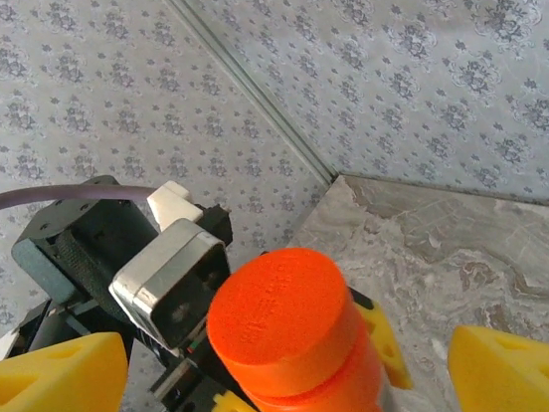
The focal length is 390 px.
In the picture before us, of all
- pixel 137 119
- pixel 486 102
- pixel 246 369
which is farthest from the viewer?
pixel 137 119

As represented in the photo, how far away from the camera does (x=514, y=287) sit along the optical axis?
0.502 metres

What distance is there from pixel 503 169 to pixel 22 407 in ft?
2.071

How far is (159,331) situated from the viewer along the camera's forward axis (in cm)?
15.1

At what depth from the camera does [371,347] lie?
14.0 centimetres

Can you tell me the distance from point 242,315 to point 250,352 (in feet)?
0.049

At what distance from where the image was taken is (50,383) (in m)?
0.068

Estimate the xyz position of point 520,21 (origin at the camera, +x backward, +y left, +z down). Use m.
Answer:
(-0.371, -0.243, -0.182)

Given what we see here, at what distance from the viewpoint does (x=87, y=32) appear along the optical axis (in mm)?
691

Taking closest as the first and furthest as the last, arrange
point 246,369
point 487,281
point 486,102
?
point 246,369
point 486,102
point 487,281

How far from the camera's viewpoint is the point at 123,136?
0.750 m

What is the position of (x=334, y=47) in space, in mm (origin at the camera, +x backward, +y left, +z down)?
(-586, -92, -242)

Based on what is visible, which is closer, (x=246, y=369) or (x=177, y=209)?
(x=246, y=369)

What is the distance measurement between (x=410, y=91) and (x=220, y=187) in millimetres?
460

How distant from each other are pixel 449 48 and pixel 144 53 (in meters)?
0.552

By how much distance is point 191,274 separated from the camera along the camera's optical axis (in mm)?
153

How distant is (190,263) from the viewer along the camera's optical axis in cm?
15.2

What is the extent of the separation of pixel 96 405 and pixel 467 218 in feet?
2.099

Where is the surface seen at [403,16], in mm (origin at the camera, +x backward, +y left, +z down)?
(-458, -155, -228)

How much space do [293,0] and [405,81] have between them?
0.201m

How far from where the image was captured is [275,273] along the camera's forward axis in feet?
0.471

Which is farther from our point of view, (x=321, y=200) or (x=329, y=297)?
(x=321, y=200)

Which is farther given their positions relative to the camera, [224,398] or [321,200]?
[321,200]
